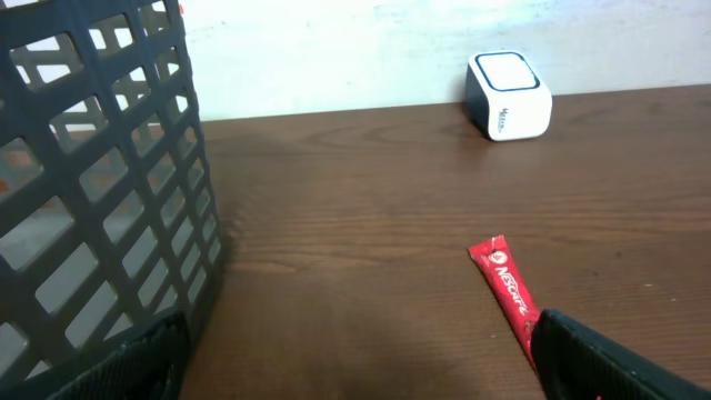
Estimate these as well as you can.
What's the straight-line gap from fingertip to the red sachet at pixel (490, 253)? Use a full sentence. The distance separating the red sachet from the fingertips is 24.7 centimeters.
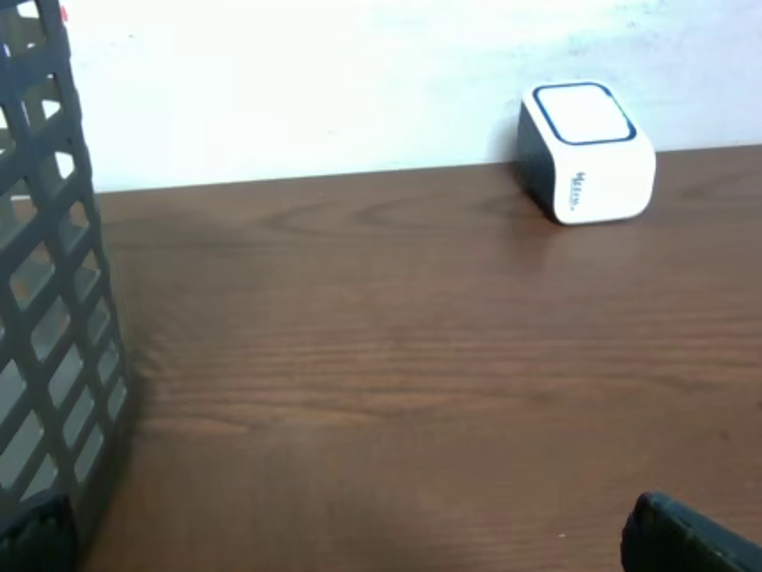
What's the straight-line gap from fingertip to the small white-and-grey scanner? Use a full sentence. The distance separating the small white-and-grey scanner from the fingertips is 43.6 centimeters.
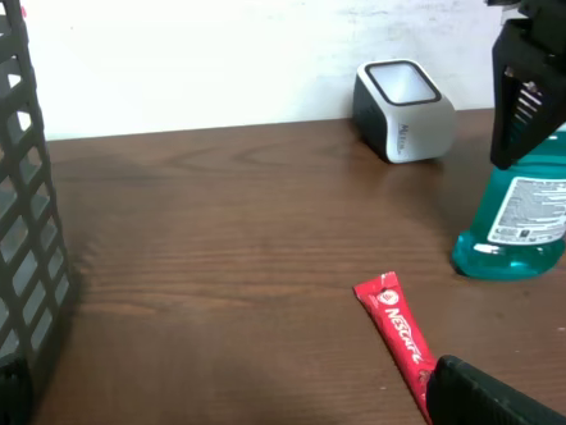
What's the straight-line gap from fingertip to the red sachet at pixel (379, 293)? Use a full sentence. The distance separating the red sachet from the fingertips is 24.7 centimeters.
